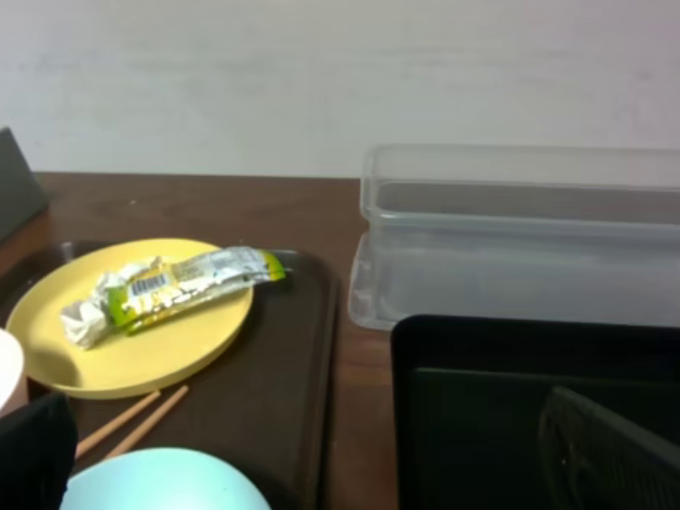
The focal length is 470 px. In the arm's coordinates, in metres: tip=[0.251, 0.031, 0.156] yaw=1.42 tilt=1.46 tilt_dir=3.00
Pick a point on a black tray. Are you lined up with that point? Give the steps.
Black tray: pixel (249, 416)
Where the gripper would land if lowered straight down: below the picture
Error right in the picture: about -0.042 m
Error up in the picture: about 0.140 m
Picture right, in the arm's axes = (cos(yaw), sin(yaw)) = (cos(1.42), sin(1.42)) = (0.150, 0.989)
Picture up, in the arm's axes = (-sin(yaw), cos(yaw)) = (-0.989, 0.150)
Move = error right * picture right + error up * picture up = -0.042 * (0.150, 0.989) + 0.140 * (-0.989, 0.150) = (-0.145, -0.021) m
New position = tip + move = (0.251, 0.031) + (-0.145, -0.021) = (0.106, 0.010) m
Length of the move = sqrt((-0.145)^2 + (-0.021)^2) = 0.147 m
Lined up (within 0.02 m)? 0.147 >= 0.02, so no
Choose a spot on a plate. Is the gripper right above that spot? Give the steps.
Plate: pixel (135, 363)
Where the gripper would land if lowered straight down: below the picture
Error right in the picture: about -0.127 m
Error up in the picture: about 0.186 m
Picture right, in the arm's axes = (cos(yaw), sin(yaw)) = (cos(1.42), sin(1.42)) = (0.150, 0.989)
Picture up, in the arm's axes = (-sin(yaw), cos(yaw)) = (-0.989, 0.150)
Move = error right * picture right + error up * picture up = -0.127 * (0.150, 0.989) + 0.186 * (-0.989, 0.150) = (-0.203, -0.098) m
New position = tip + move = (0.251, 0.031) + (-0.203, -0.098) = (0.048, -0.067) m
Length of the move = sqrt((-0.203)^2 + (-0.098)^2) = 0.225 m
Lined up (within 0.02 m)? 0.225 >= 0.02, so no
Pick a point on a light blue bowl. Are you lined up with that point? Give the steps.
Light blue bowl: pixel (159, 486)
Where the gripper would land if lowered straight down: below the picture
Error right in the picture: about -0.076 m
Error up in the picture: about 0.073 m
Picture right, in the arm's axes = (cos(yaw), sin(yaw)) = (cos(1.42), sin(1.42)) = (0.150, 0.989)
Picture up, in the arm's axes = (-sin(yaw), cos(yaw)) = (-0.989, 0.150)
Move = error right * picture right + error up * picture up = -0.076 * (0.150, 0.989) + 0.073 * (-0.989, 0.150) = (-0.084, -0.064) m
New position = tip + move = (0.251, 0.031) + (-0.084, -0.064) = (0.167, -0.033) m
Length of the move = sqrt((-0.084)^2 + (-0.064)^2) = 0.106 m
Lined up (within 0.02 m)? 0.106 >= 0.02, so no
